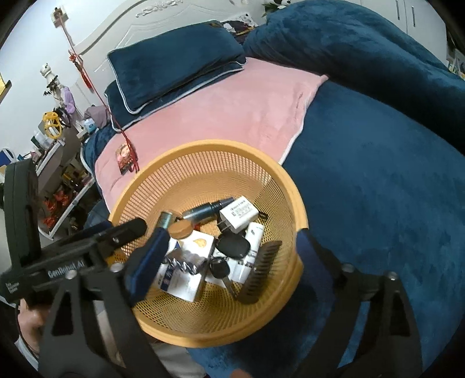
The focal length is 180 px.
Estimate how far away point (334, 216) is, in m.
0.230
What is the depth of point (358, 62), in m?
0.332
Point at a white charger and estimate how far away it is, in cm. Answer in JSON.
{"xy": [238, 213], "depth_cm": 23.8}
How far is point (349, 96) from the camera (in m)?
0.402
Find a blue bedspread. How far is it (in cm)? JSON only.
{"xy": [377, 189], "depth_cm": 22.7}
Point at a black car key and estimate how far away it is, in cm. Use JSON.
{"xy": [220, 267], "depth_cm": 20.9}
